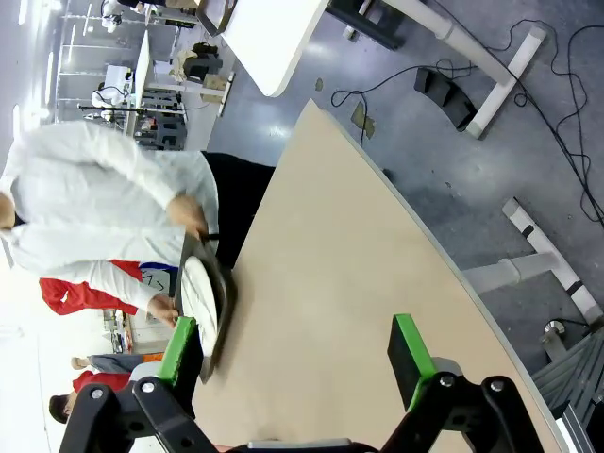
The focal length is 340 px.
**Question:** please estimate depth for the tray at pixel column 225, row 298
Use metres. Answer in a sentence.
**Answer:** The camera is 0.76 m from the tray at pixel column 225, row 298.

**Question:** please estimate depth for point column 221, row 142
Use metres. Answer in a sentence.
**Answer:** The camera is 3.07 m from point column 221, row 142.

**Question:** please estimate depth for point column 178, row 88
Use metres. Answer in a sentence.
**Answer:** The camera is 3.01 m from point column 178, row 88.

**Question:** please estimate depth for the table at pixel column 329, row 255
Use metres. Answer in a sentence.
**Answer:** The camera is 0.47 m from the table at pixel column 329, row 255.

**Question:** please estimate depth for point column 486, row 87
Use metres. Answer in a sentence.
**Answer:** The camera is 1.04 m from point column 486, row 87.

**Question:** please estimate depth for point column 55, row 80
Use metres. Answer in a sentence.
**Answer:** The camera is 4.00 m from point column 55, row 80.

